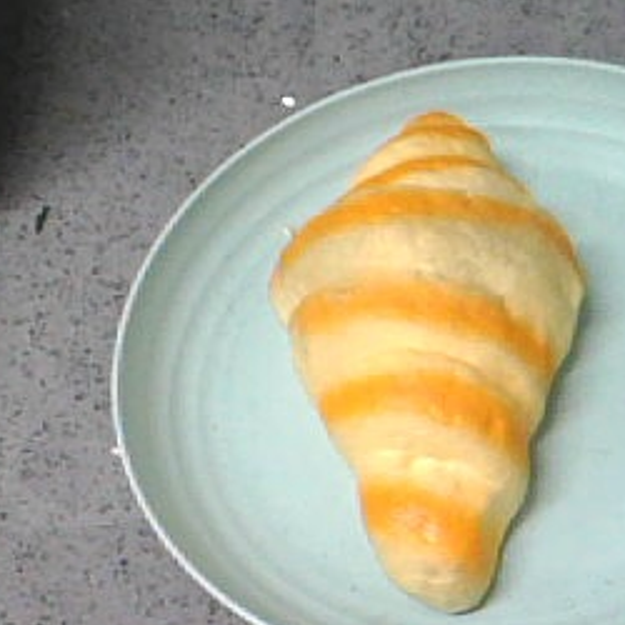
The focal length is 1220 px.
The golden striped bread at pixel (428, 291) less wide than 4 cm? no
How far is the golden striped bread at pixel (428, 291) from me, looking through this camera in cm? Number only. 30.8
